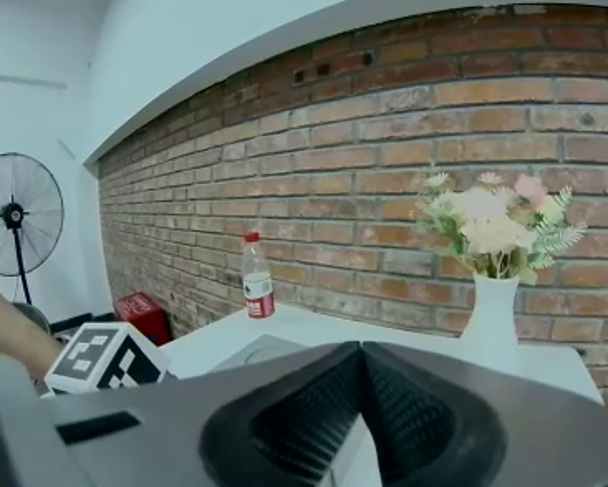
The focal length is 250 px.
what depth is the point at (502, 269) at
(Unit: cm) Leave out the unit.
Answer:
22.9
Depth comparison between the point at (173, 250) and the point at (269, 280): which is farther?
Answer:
point at (173, 250)
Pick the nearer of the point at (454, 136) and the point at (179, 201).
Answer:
point at (454, 136)
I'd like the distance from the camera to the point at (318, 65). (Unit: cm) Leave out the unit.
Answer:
53.2
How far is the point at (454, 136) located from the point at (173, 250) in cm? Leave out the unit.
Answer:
114.3
